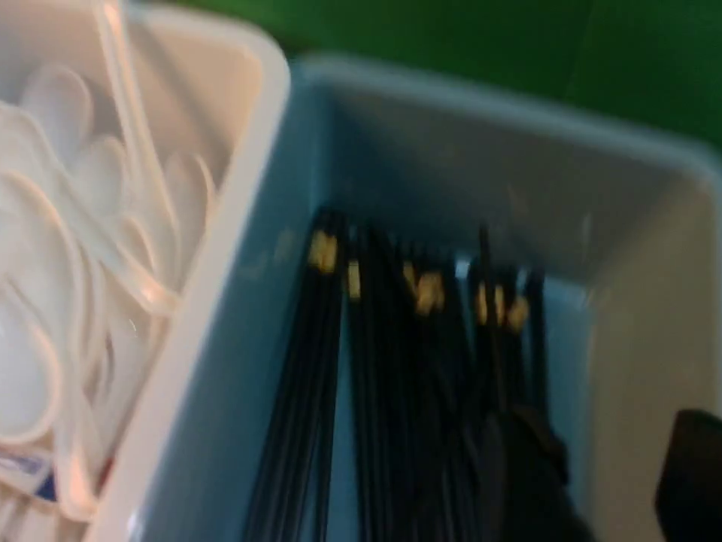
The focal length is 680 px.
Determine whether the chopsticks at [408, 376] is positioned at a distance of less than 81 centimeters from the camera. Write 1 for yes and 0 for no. 1
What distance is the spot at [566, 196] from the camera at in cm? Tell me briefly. Depth: 34.0 centimeters.
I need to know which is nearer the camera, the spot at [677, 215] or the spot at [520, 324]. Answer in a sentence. The spot at [677, 215] is in front.
